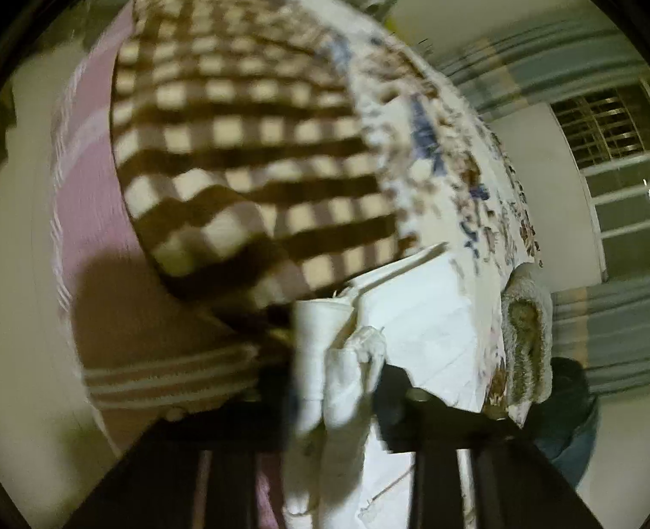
[request] What is the direct line distance between the point at (289,220) and the point at (163,95)? Measure in meters. A rough figure will do. Answer in JSON.
[reply] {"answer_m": 0.11}
[request] What is the direct line distance between the point at (152,291) and the point at (468,256)? Measure in meters. A rough figure will do. Answer in JSON.
[reply] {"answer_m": 0.33}
[request] What is the direct line distance between the point at (399,106) and the point at (264,393)? Measure in meters. A rough figure will do. Answer in JSON.
[reply] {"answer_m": 0.32}
[request] The point at (468,256) closer than the point at (264,393)? Answer in JSON.
[reply] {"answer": false}
[request] Check: the point at (289,220) nearer than 0.2 m to camera? Answer in JSON.
[reply] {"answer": true}
[request] Camera-to-point at (399,106) range? Measure in meters. A rough figure will do. Answer in JSON.
[reply] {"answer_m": 0.27}
[request] How far from the camera would you say the point at (152,291) is? Measure in meters. A rough figure will do. Answer in JSON.
[reply] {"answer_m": 0.10}
